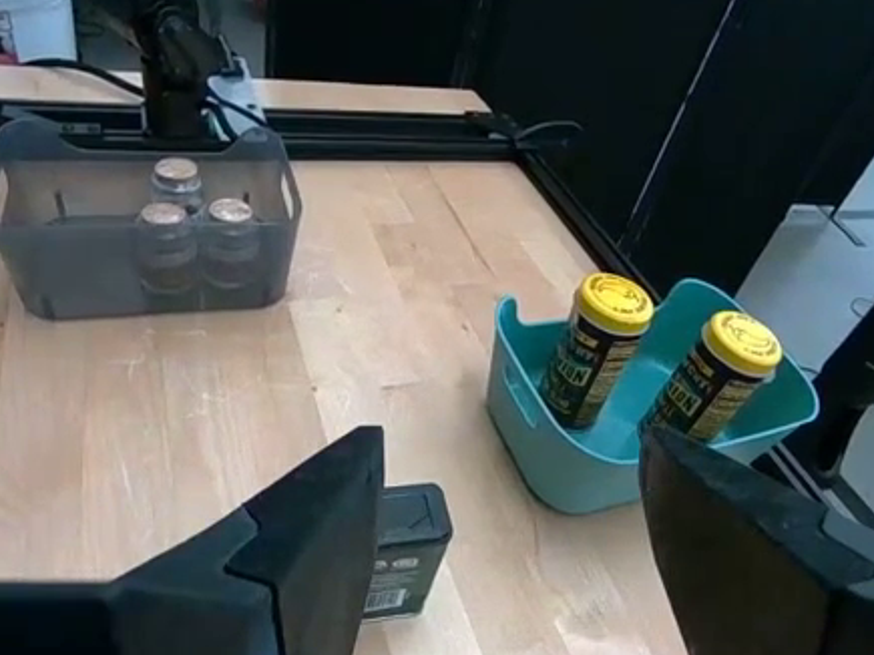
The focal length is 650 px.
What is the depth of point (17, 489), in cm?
35.1
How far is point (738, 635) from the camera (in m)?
0.075
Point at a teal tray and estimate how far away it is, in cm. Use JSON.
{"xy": [577, 465], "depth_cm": 37.1}
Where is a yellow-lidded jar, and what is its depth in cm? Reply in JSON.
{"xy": [613, 310], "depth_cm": 39.7}
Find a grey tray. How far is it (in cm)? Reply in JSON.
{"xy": [65, 191], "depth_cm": 50.5}
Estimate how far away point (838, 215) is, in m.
2.973
